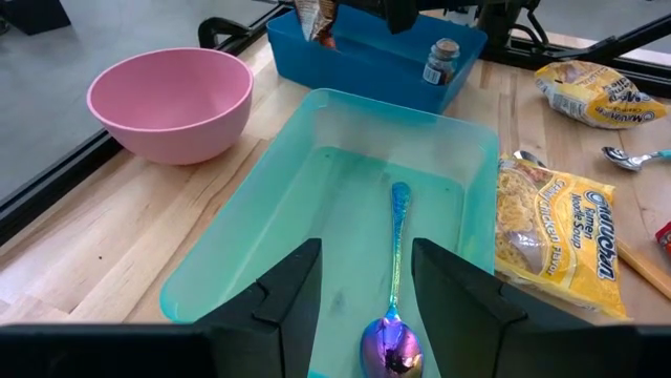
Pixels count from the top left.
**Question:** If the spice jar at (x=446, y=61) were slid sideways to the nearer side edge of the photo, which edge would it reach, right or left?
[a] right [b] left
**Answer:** [a]

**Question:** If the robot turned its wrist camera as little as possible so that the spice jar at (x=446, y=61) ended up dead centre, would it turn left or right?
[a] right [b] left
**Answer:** [a]

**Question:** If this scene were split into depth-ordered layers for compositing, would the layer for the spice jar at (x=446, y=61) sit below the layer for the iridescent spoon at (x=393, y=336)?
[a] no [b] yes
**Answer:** [b]

